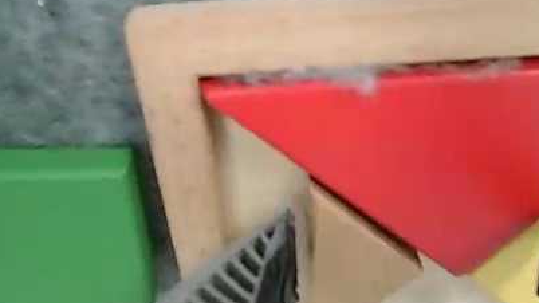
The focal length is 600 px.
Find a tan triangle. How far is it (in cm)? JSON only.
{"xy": [361, 264], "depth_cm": 14.1}
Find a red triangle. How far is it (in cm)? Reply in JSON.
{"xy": [453, 157], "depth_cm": 13.2}
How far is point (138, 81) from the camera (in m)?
0.12
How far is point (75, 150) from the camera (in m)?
0.13
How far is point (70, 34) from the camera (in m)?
0.12
